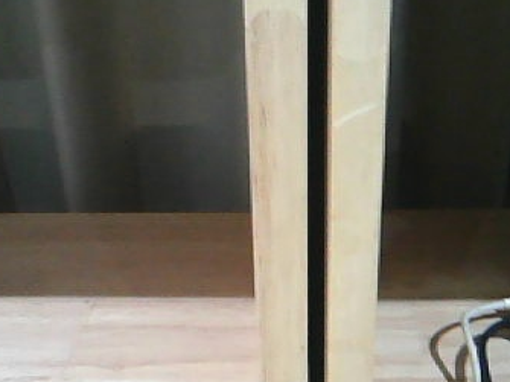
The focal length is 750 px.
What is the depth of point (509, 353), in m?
0.41
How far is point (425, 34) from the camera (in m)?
0.59
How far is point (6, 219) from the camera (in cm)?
56.6
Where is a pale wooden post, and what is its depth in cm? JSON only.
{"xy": [367, 11], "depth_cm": 21.7}
